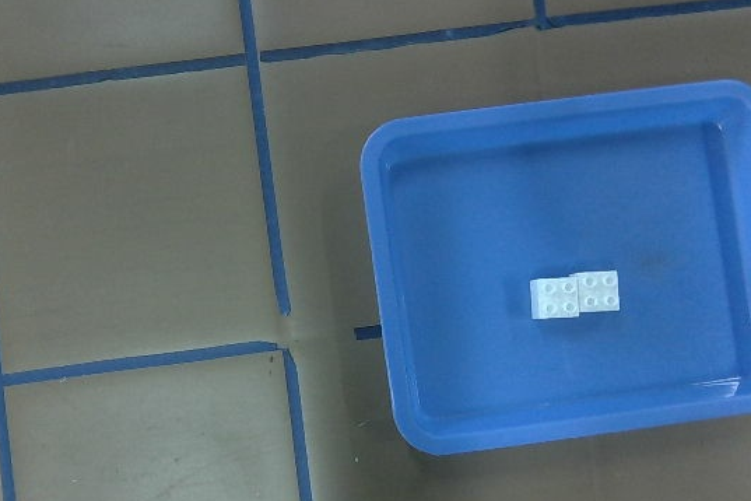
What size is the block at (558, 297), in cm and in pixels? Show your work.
Actual size: about 3.6 cm
Edges: (532, 299), (578, 296)
Apparent size = sqrt((578 - 532)^2 + (299 - 296)^2) = 46 px
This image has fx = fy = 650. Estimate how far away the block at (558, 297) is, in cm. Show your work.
Depth = focal length * actual size / apparent size = 650 * 3.6 / 46 = 50.9 cm
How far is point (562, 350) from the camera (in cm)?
53.6
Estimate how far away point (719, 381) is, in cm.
53.5
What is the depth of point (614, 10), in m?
0.55
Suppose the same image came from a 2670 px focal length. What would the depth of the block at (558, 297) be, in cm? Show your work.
Depth = focal length * actual size / apparent size = 2670 * 3.6 / 46 = 209.0 cm
